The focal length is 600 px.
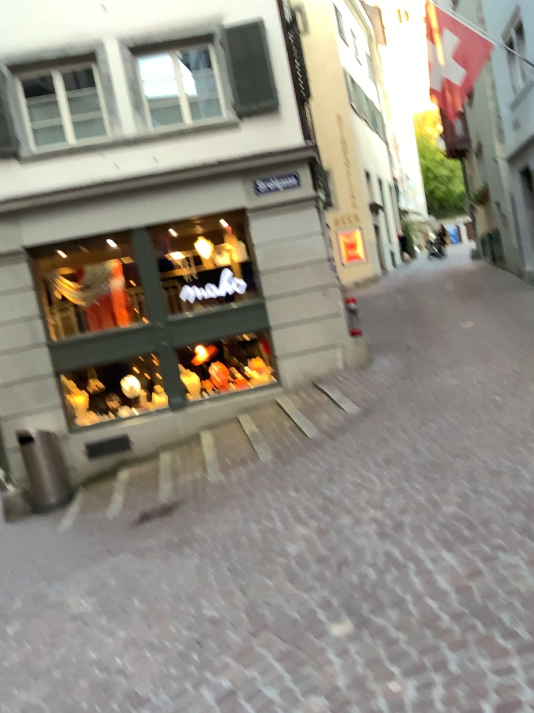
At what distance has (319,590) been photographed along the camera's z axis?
129 inches

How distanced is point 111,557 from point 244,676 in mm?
2615

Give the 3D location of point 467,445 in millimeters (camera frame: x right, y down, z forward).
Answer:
(1666, 800, 4926)

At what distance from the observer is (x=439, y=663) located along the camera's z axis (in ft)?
7.70

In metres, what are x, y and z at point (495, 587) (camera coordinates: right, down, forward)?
(1.06, 1.10, 2.75)

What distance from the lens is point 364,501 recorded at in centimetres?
444

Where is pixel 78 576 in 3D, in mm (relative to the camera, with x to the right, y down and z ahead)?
(-1493, 1809, 4742)

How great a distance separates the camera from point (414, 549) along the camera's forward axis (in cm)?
341

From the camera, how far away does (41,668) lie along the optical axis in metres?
3.42

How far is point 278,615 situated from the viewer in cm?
313

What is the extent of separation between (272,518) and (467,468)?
1.56 meters

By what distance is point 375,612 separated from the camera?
2.86 meters

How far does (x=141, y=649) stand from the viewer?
128 inches

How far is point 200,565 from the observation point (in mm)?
4246
